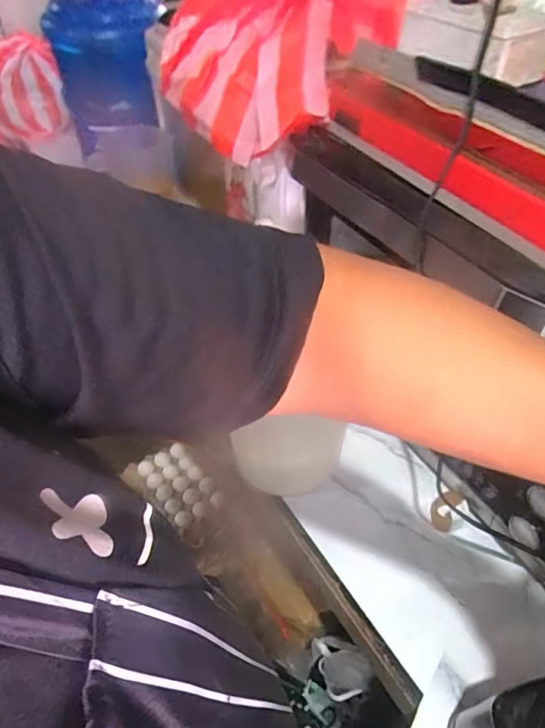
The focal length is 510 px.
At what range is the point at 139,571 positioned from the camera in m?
0.19

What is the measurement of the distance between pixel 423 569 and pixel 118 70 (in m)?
1.09

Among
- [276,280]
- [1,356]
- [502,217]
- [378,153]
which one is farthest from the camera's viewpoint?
[378,153]

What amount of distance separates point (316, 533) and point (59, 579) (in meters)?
0.51

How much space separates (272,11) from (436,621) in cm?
83.9

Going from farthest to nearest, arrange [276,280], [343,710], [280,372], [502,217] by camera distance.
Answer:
[343,710] > [502,217] > [280,372] > [276,280]

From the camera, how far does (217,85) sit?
0.77 metres

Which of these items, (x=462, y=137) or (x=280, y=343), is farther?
(x=462, y=137)

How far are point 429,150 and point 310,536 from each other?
0.46 m

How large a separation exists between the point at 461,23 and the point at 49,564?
1.829ft

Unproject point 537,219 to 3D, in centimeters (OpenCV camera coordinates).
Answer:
(21.6, -11.3, 42.4)

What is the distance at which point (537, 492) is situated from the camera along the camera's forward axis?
497mm

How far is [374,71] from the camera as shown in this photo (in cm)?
58.5

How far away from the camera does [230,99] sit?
2.501ft

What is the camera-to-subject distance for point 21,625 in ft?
0.52

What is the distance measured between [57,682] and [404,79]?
0.58 m

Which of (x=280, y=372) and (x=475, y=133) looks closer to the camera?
(x=280, y=372)

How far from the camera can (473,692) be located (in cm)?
48.6

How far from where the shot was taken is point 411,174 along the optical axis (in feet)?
1.75

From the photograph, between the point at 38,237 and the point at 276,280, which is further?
the point at 276,280

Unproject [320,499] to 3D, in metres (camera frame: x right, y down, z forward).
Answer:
(0.069, 0.195, 0.687)

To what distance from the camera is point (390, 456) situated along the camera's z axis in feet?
2.40

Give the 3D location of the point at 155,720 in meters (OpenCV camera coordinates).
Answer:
(-0.044, 0.136, 0.176)
